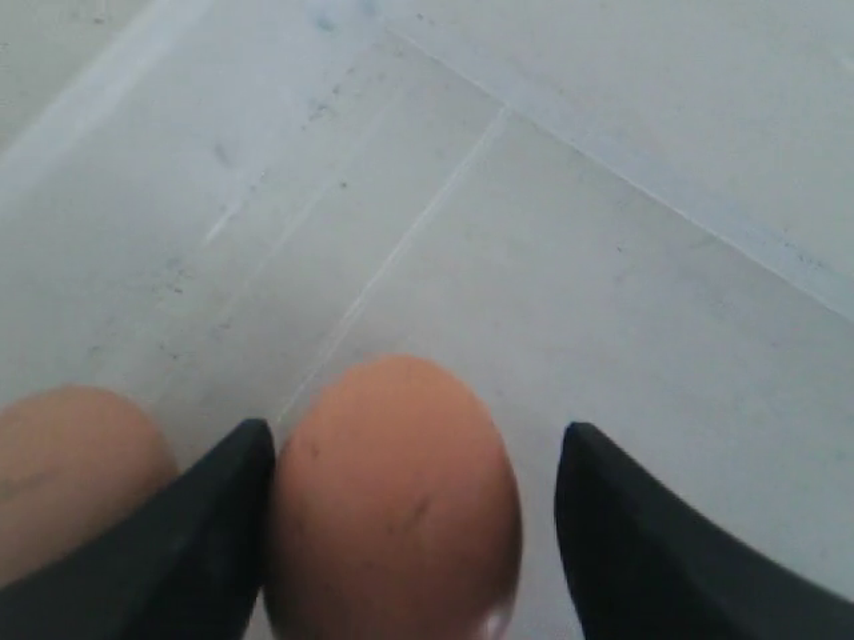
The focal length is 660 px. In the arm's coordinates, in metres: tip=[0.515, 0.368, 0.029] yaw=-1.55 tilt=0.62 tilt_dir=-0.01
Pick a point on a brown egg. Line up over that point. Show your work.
Brown egg: at (395, 523)
Going straight down, the gripper lands at: (422, 466)
Offset right in the image ≈ -0.005 m
Offset up in the image ≈ -0.008 m
Image right, in the arm's axes = (cos(yaw), sin(yaw)) = (cos(-1.55), sin(-1.55)) = (0.021, -1.000)
Image up, in the arm's axes = (-sin(yaw), cos(yaw)) = (1.000, 0.021)
Move = offset right × image right + offset up × image up = -0.005 × (0.021, -1.000) + (-0.008) × (1.000, 0.021) = (-0.008, 0.005) m
Target = tip + move = (0.515, 0.368) + (-0.008, 0.005) = (0.507, 0.373) m
Distance to move = √((-0.008)² + 0.005²) = 0.009 m
Lined up before moving (within 0.02 m)? 0.009 < 0.02, so yes
